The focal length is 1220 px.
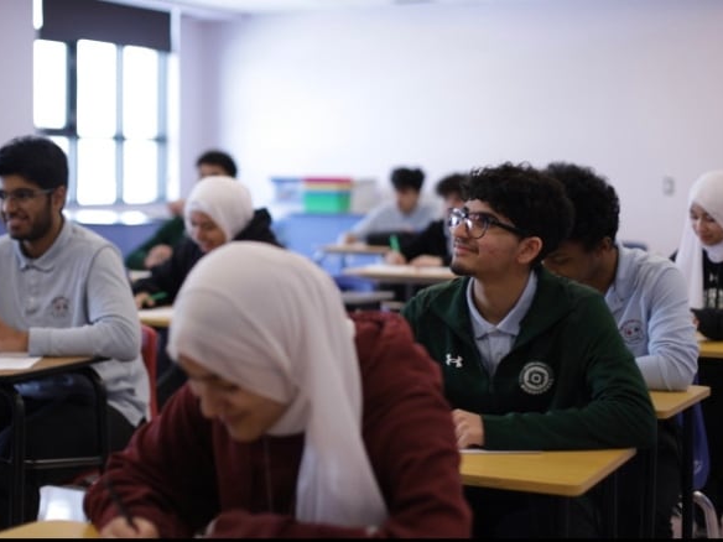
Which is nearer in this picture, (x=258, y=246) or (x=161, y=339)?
(x=258, y=246)

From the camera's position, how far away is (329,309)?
5.10ft

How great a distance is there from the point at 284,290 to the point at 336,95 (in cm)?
1006

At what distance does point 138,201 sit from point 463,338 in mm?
8600

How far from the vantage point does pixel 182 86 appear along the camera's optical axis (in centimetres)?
1170

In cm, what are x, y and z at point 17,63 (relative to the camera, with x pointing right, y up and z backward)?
(-157, 95, -553)

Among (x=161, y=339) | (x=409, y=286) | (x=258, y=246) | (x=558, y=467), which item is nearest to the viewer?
(x=258, y=246)

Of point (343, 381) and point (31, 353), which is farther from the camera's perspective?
point (31, 353)

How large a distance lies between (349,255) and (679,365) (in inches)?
294

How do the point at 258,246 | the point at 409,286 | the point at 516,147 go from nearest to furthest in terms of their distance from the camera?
the point at 258,246, the point at 409,286, the point at 516,147

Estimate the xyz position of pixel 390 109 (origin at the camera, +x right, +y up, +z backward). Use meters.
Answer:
(0.27, 1.48, -11.16)

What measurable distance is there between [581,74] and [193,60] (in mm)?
3859

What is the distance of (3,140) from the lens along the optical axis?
6351 mm

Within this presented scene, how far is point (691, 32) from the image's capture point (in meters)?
9.87

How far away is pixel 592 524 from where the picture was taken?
2.48 m

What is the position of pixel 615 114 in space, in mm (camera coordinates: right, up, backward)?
(2105, 1297, -10160)

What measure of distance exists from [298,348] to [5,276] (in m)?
2.46

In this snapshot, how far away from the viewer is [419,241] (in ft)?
26.2

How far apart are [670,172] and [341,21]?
3.39 metres

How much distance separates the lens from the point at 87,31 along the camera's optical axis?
6.28 meters

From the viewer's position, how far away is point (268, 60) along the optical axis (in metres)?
11.7

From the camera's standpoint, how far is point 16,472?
10.6 ft

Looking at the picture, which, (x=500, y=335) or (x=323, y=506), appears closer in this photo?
(x=323, y=506)
